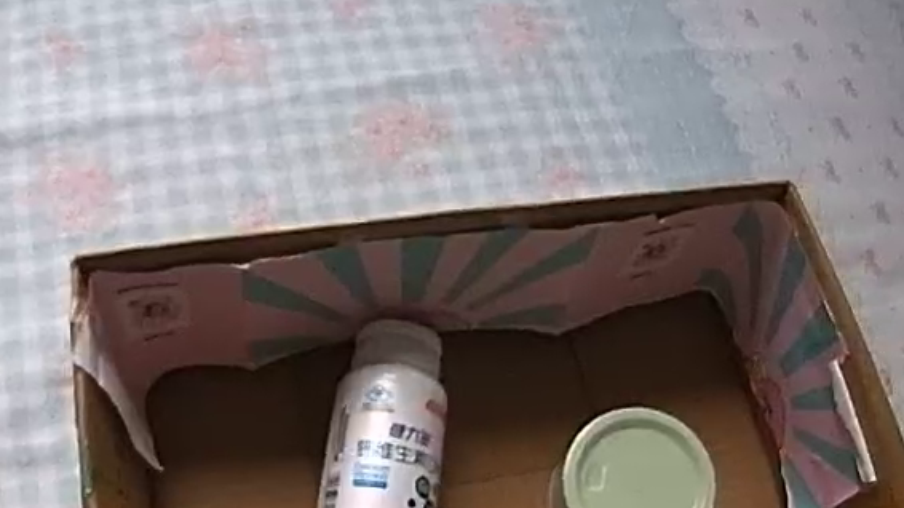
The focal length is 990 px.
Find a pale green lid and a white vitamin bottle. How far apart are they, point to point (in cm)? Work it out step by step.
Pale green lid: at (639, 478), depth ≈ 40.5 cm
White vitamin bottle: at (392, 414), depth ≈ 39.9 cm
Offset in the image plane ≈ 10.9 cm
Depth offset = 40.5 − 39.9 = 0.6 cm
Distance = √(offset in the image plane² + depth offset²) = √(10.9² + 0.6²) = 10.9 cm
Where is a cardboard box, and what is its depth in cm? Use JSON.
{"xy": [701, 305], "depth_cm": 48.7}
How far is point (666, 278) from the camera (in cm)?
46.1
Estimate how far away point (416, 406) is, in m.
0.405
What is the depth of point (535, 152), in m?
0.519
